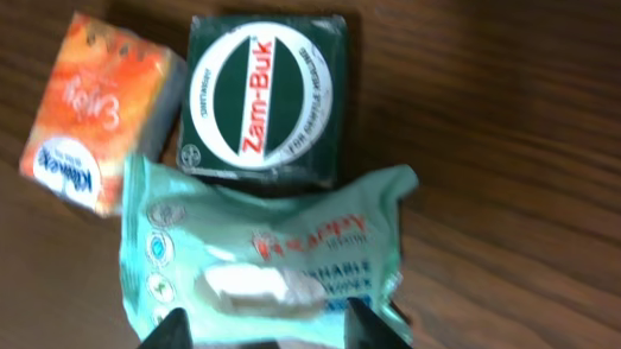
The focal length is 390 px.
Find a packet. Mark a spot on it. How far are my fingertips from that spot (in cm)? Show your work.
Where the fingertips would meet: pixel (257, 339), depth ≈ 9.5 cm
Packet: pixel (241, 258), depth ≈ 13.7 cm
Ahead = object depth - fingertip depth = 13.7 - 9.5 = 4.2 cm
Right of the fingertips ≈ -0.6 cm
Down from the fingertips ≈ -1.3 cm
Total distance = √(ahead² + right² + down²) = √(4.2² + (-0.6)² + (-1.3)²) = 4.4 cm
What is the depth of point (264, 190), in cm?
16.4
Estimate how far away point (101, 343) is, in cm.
18.9
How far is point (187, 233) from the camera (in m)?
0.14
